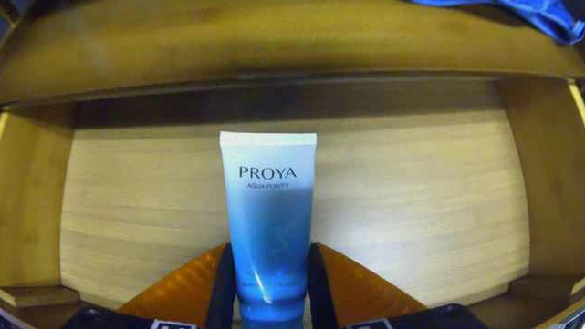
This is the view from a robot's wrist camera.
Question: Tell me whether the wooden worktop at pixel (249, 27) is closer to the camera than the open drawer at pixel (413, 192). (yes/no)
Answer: Yes

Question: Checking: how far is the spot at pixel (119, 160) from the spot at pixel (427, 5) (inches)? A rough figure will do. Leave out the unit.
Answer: 13

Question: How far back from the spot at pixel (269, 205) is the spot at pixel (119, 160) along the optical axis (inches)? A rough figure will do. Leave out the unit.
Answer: 6

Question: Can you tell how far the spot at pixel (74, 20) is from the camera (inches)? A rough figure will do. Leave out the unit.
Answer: 7

